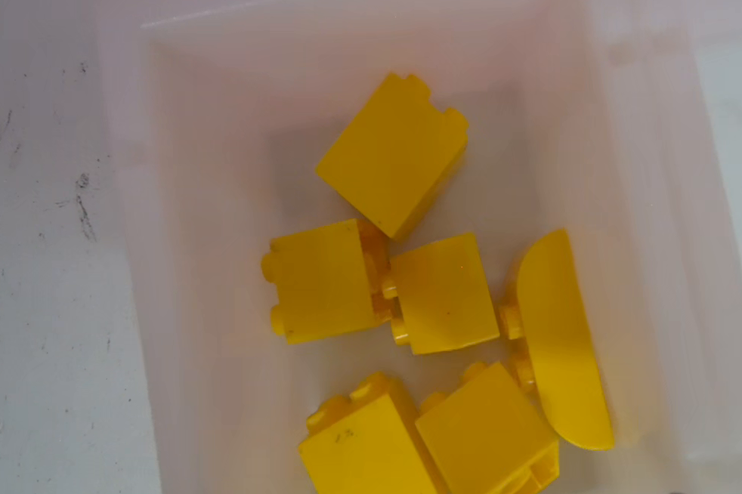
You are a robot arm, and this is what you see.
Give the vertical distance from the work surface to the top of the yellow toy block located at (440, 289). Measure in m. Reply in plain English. It reaches 0.034 meters.
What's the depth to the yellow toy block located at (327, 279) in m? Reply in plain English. Somewhere near 0.157 meters.
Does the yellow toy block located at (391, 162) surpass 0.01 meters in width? yes
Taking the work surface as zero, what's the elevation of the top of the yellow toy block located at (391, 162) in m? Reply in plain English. It reaches 0.035 meters.
